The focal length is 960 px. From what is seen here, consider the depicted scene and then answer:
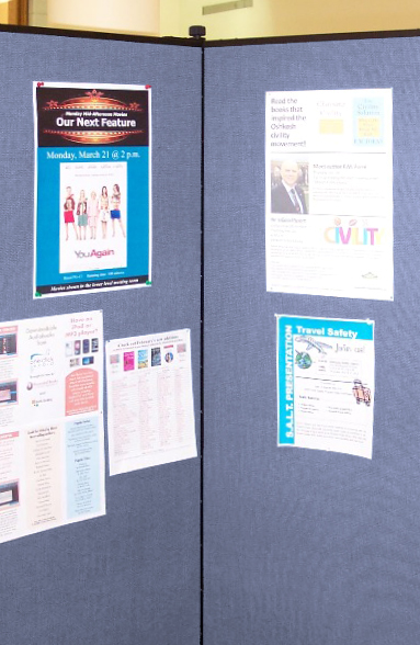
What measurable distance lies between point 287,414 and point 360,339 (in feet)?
0.74

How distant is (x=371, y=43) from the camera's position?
5.88 feet

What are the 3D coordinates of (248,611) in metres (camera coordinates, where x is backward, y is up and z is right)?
(-2.08, -0.63, 0.08)

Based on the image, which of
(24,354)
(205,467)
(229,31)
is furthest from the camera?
(229,31)

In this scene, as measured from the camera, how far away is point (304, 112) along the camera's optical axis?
186cm

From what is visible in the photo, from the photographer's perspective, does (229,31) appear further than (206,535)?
Yes

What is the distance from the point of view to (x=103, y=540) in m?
1.94

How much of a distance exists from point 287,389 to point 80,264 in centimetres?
49

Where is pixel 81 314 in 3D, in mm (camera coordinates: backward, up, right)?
(-1837, 16, -245)

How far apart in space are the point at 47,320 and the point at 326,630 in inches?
34.0

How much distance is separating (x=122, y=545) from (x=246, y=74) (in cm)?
98

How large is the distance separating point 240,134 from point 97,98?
0.30 metres

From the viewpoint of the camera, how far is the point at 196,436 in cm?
207

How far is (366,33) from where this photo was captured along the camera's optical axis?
178 centimetres

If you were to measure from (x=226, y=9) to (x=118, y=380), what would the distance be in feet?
34.2

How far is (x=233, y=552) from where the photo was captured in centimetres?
208

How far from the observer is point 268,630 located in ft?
6.75

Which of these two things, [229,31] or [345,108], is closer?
[345,108]

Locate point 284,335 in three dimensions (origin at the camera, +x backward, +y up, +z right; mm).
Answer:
(-1943, -26, 151)

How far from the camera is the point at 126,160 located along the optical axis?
6.11 feet

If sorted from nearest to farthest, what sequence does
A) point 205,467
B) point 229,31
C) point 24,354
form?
point 24,354
point 205,467
point 229,31

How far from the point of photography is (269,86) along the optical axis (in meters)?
1.88
